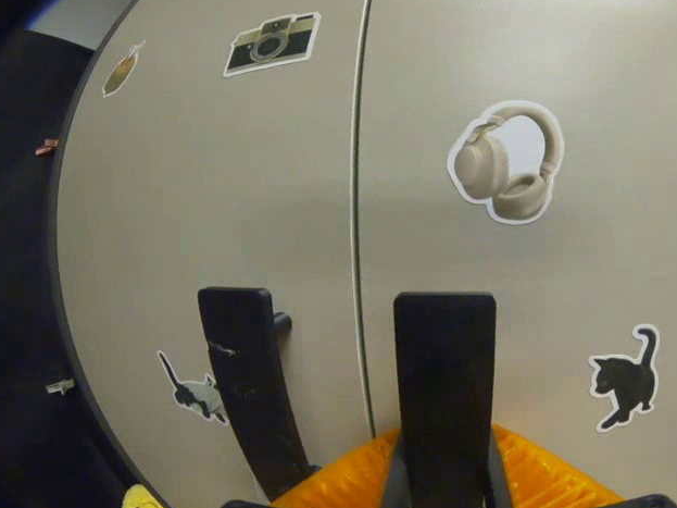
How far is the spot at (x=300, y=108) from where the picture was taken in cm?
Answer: 13.8 centimetres
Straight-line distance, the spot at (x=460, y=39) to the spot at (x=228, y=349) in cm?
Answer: 16.2 centimetres
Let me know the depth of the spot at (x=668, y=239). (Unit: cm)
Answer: 9.0 centimetres
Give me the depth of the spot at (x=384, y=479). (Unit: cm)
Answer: 9.0 centimetres
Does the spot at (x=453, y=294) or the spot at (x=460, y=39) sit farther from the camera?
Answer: the spot at (x=460, y=39)
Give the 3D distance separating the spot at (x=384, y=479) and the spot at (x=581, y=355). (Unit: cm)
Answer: 9.4 centimetres
